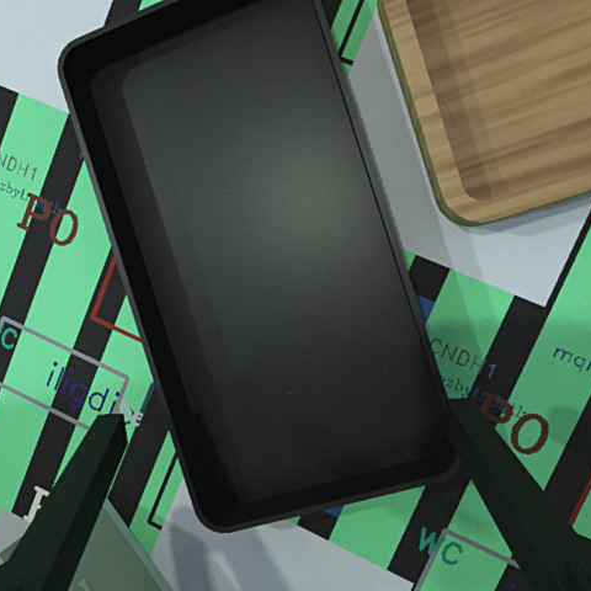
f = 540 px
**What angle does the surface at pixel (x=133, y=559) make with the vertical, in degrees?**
0 degrees

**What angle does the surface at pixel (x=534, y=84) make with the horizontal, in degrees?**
0 degrees

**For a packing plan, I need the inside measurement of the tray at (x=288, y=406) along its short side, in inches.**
3.1 inches

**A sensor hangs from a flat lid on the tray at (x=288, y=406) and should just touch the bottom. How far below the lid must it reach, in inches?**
0.6 inches

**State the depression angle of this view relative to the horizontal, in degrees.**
81 degrees

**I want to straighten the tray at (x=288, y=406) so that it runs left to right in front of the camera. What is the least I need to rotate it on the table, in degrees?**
72 degrees

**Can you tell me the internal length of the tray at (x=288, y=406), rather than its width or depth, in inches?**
6.1 inches

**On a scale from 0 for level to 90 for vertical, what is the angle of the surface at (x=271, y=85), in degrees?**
0 degrees

